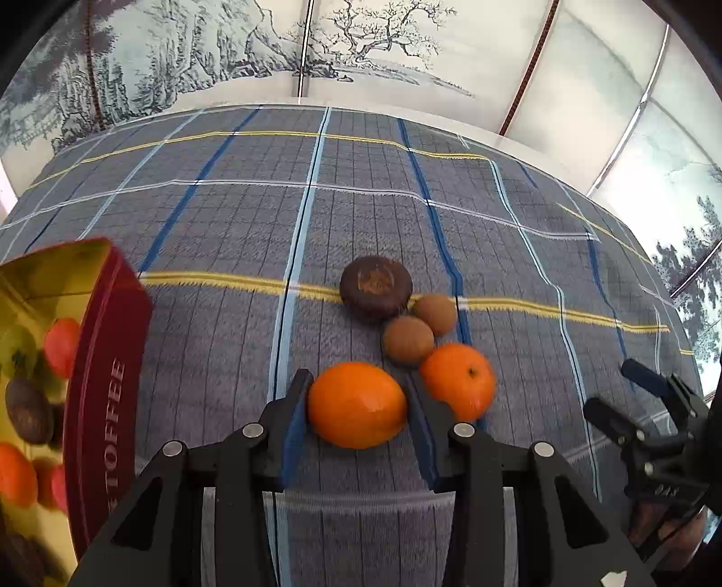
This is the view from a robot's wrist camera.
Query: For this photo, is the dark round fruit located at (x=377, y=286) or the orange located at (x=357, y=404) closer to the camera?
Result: the orange
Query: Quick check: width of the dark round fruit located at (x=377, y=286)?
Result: about 36 mm
